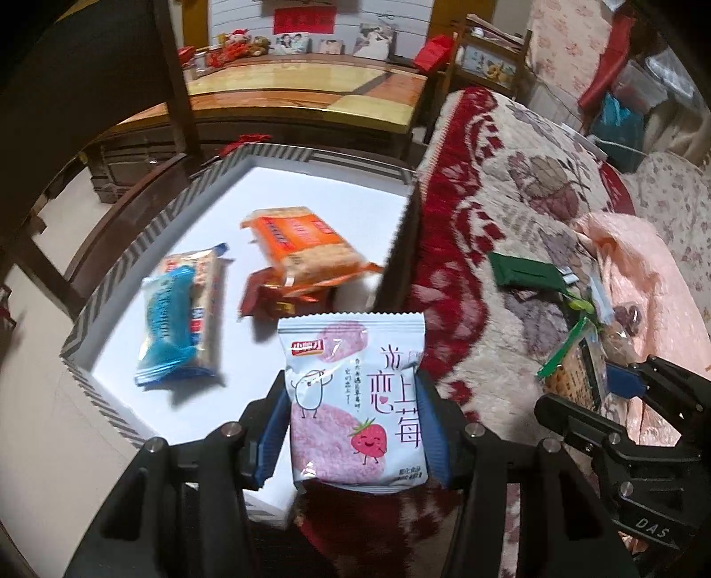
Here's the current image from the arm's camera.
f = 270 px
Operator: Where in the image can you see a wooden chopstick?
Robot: not visible
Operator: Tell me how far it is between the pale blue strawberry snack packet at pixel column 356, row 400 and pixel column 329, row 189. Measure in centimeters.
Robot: approx. 26.0 centimetres
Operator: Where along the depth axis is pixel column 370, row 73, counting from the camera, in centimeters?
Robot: approx. 73.7 centimetres
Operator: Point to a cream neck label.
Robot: cream neck label not visible
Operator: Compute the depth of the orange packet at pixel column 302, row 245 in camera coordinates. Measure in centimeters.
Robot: approx. 18.5 centimetres
